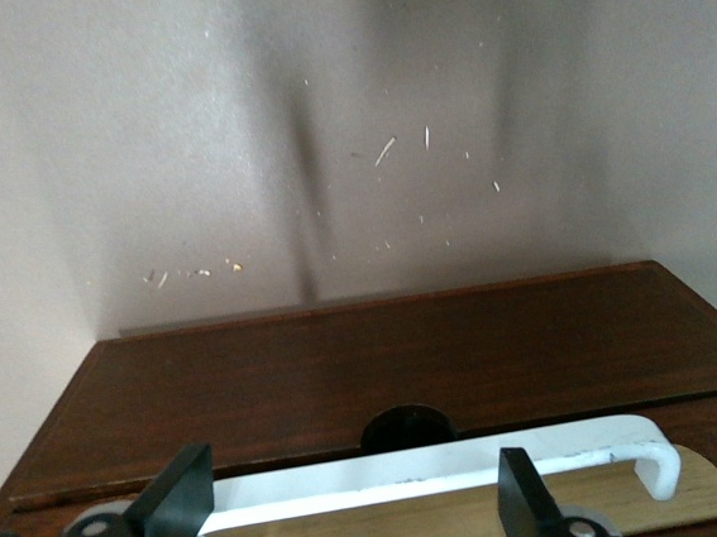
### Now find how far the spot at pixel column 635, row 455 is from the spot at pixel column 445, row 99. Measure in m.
0.176 m.

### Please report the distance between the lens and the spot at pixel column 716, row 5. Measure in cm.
22.8 cm.

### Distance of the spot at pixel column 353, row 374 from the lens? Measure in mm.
236 mm.

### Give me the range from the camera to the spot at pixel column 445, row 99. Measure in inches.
9.5 in.

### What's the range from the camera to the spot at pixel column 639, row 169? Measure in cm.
26.6 cm.

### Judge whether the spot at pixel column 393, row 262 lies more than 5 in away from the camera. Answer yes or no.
Yes.

